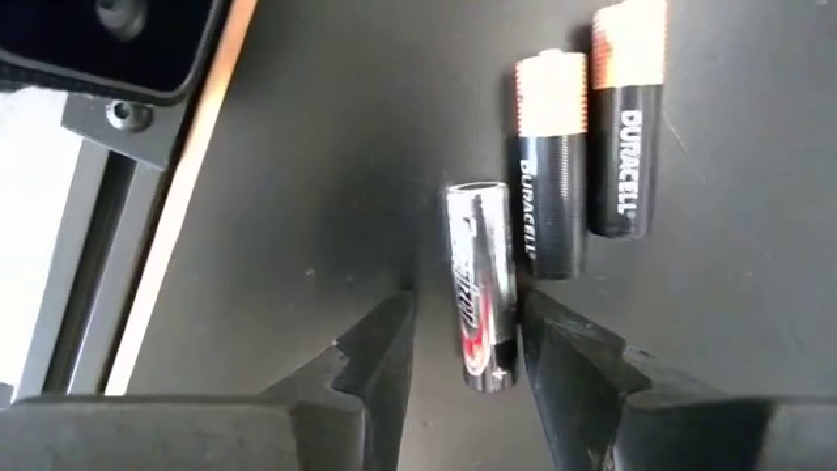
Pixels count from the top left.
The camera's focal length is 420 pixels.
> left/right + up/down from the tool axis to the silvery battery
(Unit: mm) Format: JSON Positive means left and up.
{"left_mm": -3, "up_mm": 5}
